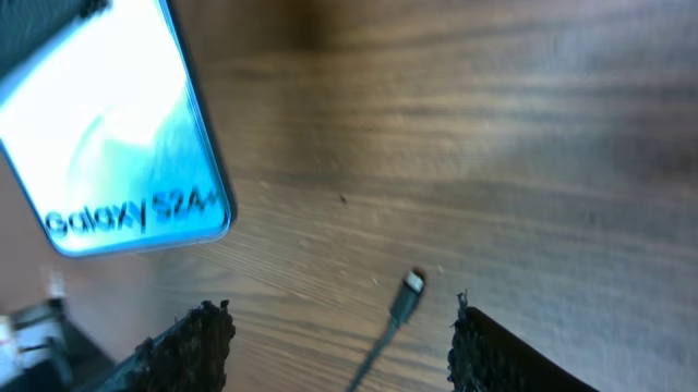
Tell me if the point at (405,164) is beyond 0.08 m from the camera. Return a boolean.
True
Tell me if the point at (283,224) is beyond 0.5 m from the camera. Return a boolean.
False
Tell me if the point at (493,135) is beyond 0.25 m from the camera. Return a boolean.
False
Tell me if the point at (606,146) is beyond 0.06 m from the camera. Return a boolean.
True
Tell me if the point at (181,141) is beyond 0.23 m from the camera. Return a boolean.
False
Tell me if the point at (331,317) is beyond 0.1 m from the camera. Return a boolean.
True
